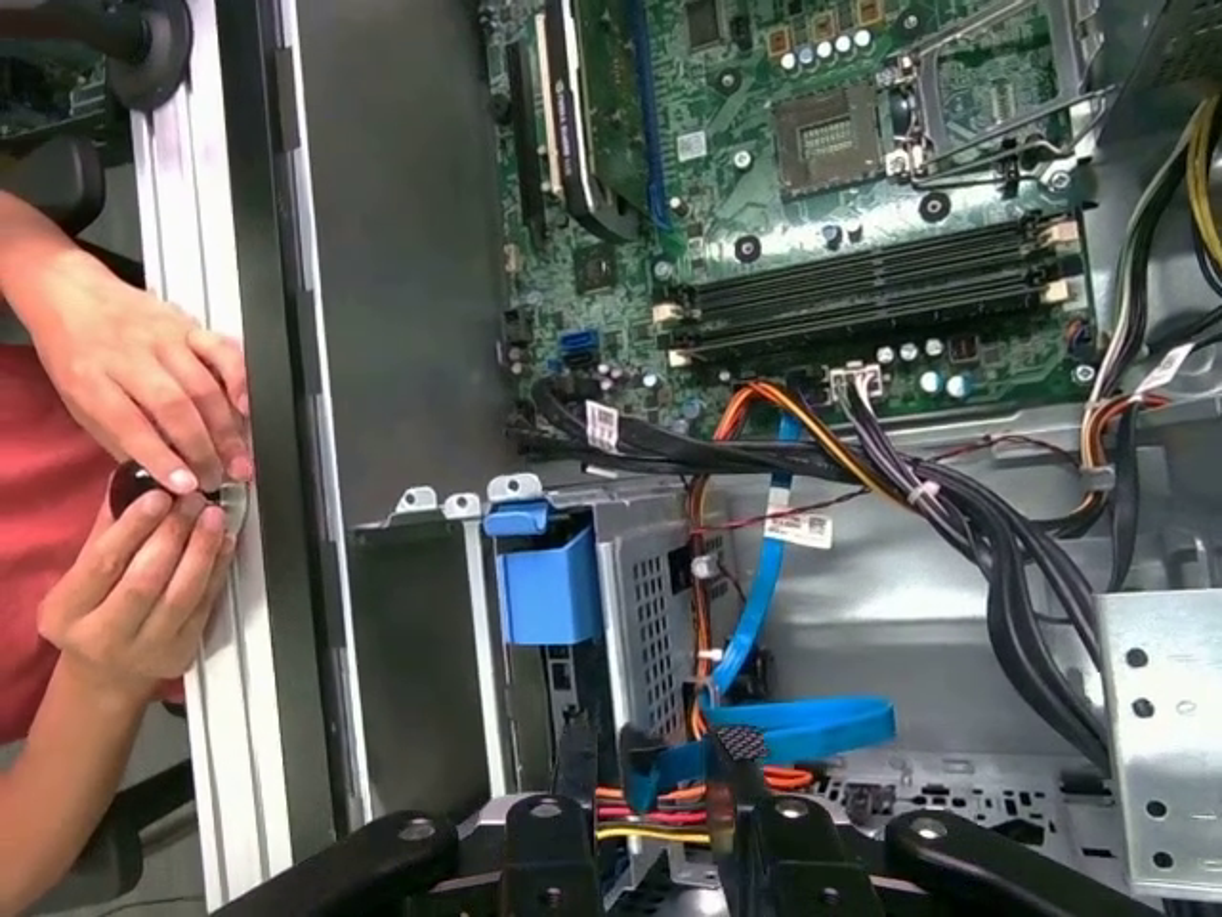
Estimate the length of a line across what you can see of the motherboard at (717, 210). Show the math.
Actual size ≈ 24.6 cm
Edge pixels: (505, 222), (1079, 192)
Size in pixels = √((1079 - 505)² + (222 - 192)²) = 575 px
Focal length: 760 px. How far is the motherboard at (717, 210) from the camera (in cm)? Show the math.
Distance from the camera = focal length · actual size / size in pixels = 760 · 24.6 / 575 = 32.5 cm
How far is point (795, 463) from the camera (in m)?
0.268
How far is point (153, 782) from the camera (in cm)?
80.8
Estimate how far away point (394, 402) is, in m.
0.268
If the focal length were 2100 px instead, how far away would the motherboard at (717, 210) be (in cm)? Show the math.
Distance from the camera = focal length · actual size / size in pixels = 2100 · 24.6 / 575 = 89.8 cm
